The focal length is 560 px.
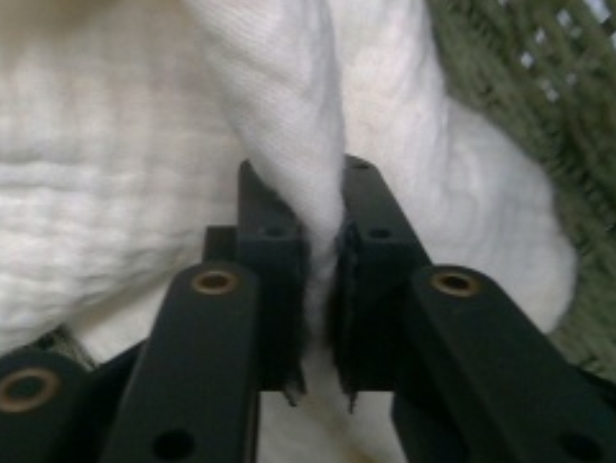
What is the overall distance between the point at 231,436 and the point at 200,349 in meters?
0.01

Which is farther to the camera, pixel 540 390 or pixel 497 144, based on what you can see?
pixel 497 144

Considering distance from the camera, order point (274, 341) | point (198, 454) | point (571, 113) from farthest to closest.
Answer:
point (571, 113)
point (274, 341)
point (198, 454)

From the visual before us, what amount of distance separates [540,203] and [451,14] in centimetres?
5.3

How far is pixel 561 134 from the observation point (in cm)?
13.9

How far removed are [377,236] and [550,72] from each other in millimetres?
74

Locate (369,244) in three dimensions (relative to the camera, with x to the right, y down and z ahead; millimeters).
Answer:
(9, 2, 80)

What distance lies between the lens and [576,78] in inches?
4.85

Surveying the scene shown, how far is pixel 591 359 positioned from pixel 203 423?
0.412 feet

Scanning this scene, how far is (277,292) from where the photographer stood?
0.08 m

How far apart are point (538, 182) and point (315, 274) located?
0.08m

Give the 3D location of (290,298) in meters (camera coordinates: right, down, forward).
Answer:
(-0.003, 0.010, 0.084)

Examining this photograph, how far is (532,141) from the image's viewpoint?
0.477 ft

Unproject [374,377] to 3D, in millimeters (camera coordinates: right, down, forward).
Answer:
(10, 23, 88)

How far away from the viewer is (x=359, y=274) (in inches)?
3.22

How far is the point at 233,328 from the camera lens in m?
0.07

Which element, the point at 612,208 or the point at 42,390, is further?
the point at 612,208

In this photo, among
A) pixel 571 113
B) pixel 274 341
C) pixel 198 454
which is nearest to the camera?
pixel 198 454

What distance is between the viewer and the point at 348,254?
0.281 feet

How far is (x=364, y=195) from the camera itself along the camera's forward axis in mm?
95

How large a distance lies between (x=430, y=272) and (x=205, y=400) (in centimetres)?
3.7

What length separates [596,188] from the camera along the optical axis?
13.9 cm

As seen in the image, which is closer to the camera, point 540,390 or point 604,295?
point 540,390
